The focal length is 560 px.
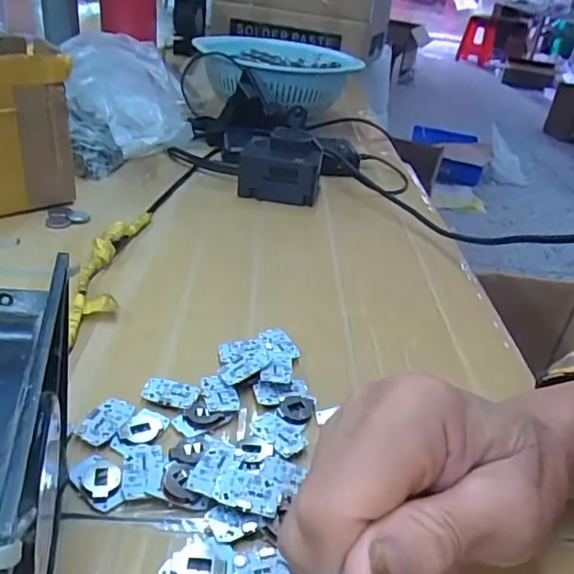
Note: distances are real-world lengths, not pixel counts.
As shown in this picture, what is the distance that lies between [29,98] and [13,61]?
0.03 meters

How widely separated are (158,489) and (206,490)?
0.070 feet

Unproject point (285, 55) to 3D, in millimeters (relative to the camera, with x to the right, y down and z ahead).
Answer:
(-2, -335, 806)

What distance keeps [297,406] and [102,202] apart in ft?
1.03

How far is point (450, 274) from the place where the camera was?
0.47 m

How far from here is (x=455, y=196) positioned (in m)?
2.65

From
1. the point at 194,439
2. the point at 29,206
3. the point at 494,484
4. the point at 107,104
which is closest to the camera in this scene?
the point at 494,484

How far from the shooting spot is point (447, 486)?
6.89 inches

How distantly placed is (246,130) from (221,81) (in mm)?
129

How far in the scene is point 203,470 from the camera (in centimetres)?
25.5

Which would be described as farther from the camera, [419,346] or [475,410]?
[419,346]

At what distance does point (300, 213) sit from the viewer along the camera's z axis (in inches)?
21.21

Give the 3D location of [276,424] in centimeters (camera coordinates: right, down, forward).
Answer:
(-0.6, 7.2, 29.0)

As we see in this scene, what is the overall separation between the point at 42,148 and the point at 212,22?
992 mm

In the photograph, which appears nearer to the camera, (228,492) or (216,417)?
(228,492)

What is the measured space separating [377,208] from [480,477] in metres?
0.43

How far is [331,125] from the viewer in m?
0.78

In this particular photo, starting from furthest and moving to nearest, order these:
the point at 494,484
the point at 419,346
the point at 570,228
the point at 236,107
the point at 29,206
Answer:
the point at 570,228, the point at 236,107, the point at 29,206, the point at 419,346, the point at 494,484

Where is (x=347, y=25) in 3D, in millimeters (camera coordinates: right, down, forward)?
(122, -528, 1125)

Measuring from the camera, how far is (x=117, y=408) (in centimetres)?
28.7

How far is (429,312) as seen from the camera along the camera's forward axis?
421 millimetres

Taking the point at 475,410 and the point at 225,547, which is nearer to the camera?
the point at 475,410

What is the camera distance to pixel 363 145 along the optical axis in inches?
32.34
